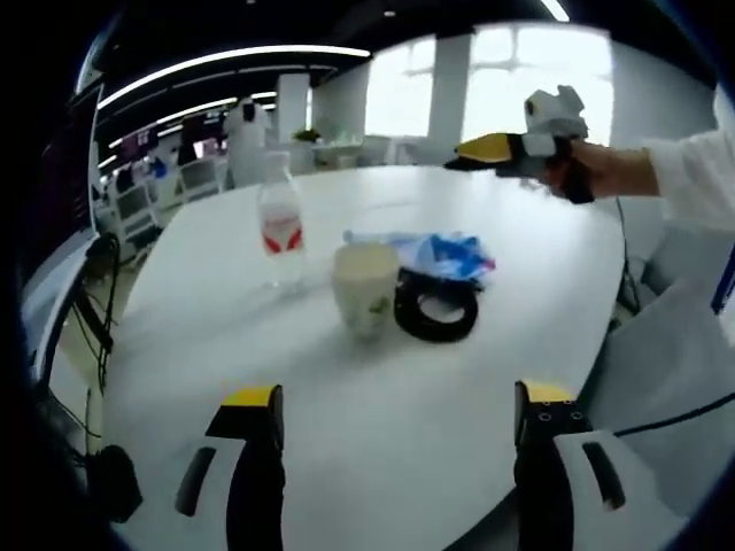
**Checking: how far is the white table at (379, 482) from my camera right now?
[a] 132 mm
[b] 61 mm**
[a]

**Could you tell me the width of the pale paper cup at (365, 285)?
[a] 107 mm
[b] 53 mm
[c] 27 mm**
[b]

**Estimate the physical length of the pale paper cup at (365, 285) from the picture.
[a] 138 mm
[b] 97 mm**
[b]

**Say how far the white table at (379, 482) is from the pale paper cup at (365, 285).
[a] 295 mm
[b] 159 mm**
[b]

